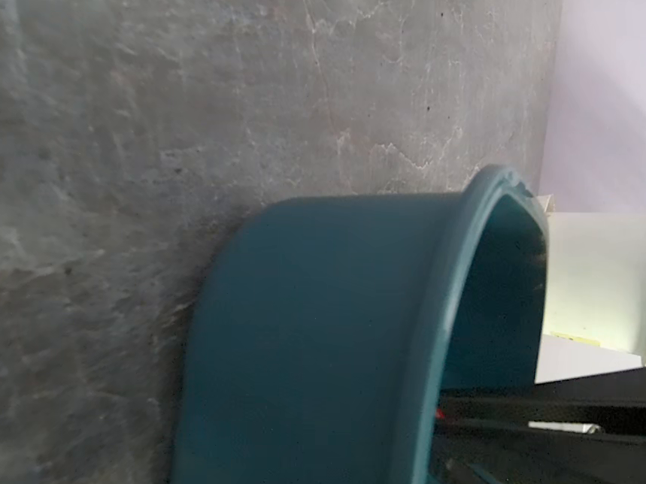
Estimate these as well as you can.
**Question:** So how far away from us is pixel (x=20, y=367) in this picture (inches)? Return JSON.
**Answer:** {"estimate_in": 3.5}

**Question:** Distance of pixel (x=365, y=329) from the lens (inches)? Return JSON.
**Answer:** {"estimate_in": 3.8}

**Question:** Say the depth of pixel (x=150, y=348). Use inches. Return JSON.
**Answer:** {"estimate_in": 4.6}

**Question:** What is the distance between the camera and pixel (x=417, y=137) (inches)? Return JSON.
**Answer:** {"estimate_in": 10.2}

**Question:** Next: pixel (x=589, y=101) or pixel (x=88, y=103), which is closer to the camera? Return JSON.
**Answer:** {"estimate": "pixel (x=88, y=103)"}

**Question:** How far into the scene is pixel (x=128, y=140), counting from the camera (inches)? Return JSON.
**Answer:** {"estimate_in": 4.2}

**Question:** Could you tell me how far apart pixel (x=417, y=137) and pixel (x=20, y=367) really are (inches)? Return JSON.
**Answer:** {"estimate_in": 8.2}

